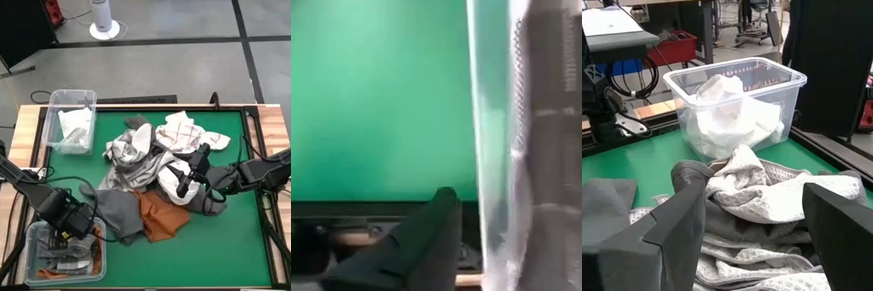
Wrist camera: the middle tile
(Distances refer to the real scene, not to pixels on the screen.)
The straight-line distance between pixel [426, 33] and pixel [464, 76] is 1.5 inches.
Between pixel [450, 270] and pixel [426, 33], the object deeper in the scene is pixel [426, 33].
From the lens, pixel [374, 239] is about 12.7 inches away.
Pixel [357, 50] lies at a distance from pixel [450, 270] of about 7.5 inches.
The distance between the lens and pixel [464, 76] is 9.9 inches.
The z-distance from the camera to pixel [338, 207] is 12.5 inches.
